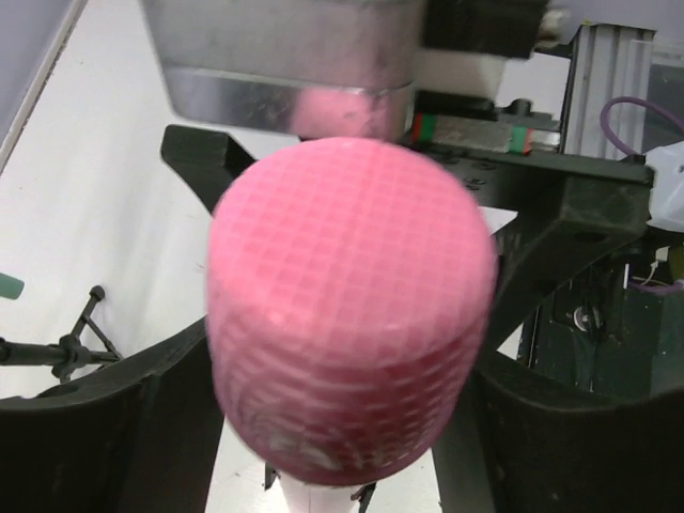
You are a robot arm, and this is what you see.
Q: Order the spot at (430, 78) and the spot at (367, 111) by distance to the camera: which is closest? Tell me briefly.
A: It's the spot at (367, 111).
Q: Estimate the real-world distance between the spot at (188, 361) and the spot at (517, 170). Tell me briefly.
A: Close to 9.5 cm.
Q: What's the range from the camera to the spot at (187, 323)? Tell me briefly.
A: 49.9 cm from the camera.
Q: For this image, determine the depth of the spot at (188, 361). Tell me briefly.
A: Its depth is about 10.0 cm.
Q: Is the spot at (88, 361) or is the spot at (517, 170) the farther one from the camera? Tell me briefly.
A: Probably the spot at (88, 361).
Q: Tell me if the spot at (182, 161) is nearer to the camera than 20 cm. True or false?
A: True.
Q: How much distance lies between the spot at (88, 361) and the spot at (430, 78), point to point? Tell me briefly.
A: approx 43.2 cm
